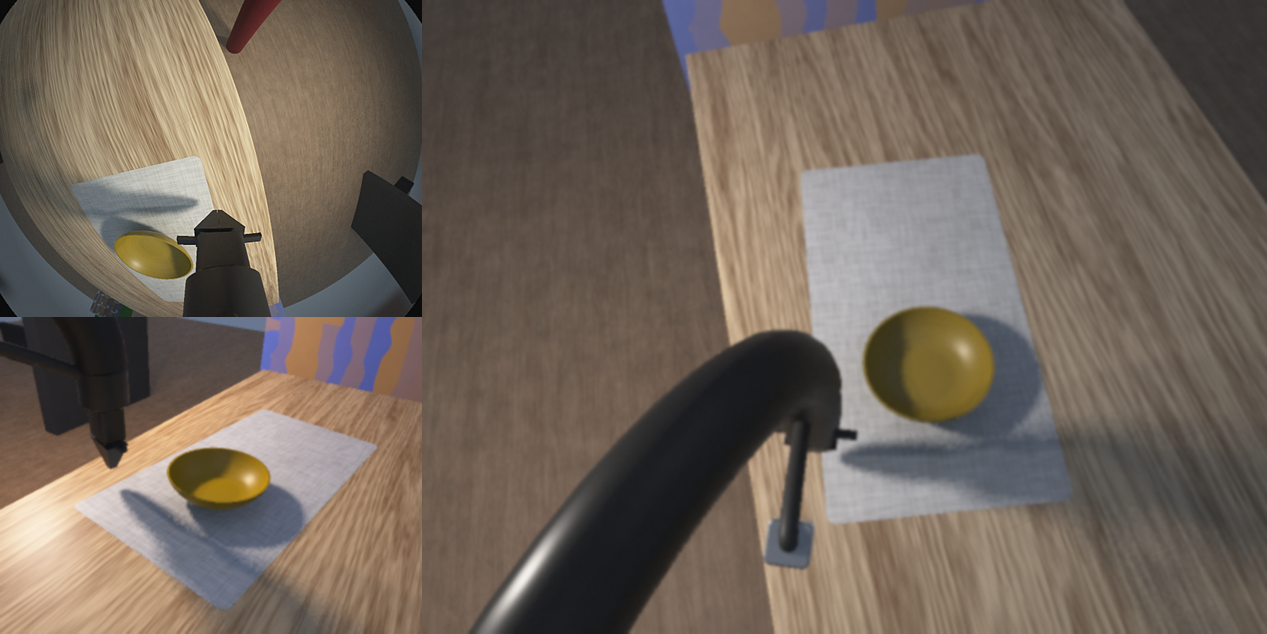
spatial distance the surface at x=174, y=259 to the bowl seen at x=153, y=255 (inches): 1.6
the bowl seen at x=153, y=255 z distance from camera (inches): 9.5
lens-to-surface at x=130, y=13 distance (inches): 4.6
